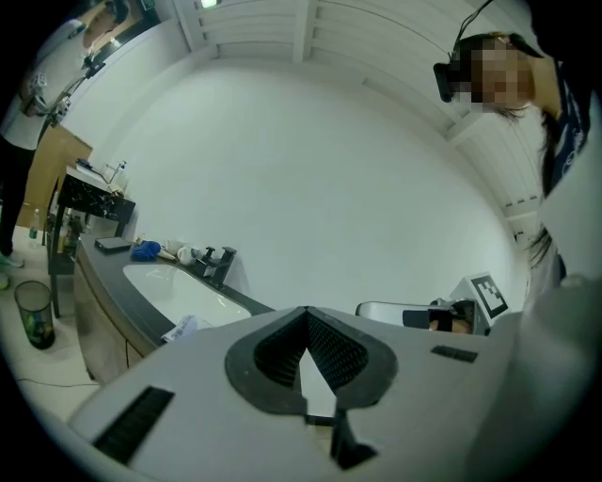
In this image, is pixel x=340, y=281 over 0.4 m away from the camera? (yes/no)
yes

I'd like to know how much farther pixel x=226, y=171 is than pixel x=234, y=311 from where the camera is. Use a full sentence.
The distance from the camera to pixel x=226, y=171 exceeds that to pixel x=234, y=311 by 0.167 m.

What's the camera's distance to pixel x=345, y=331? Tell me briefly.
Pixel x=345, y=331 has a depth from the camera of 0.068 m.

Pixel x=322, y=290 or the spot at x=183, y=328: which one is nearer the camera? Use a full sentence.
Depth-wise, of pixel x=322, y=290 and the spot at x=183, y=328, the nearer is the spot at x=183, y=328.

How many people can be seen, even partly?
Two people can be seen, one on each side.

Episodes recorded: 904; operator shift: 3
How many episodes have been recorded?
904 episodes

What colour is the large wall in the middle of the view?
White

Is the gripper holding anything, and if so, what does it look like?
It looks empty, with no clear object held between its dark jaws.

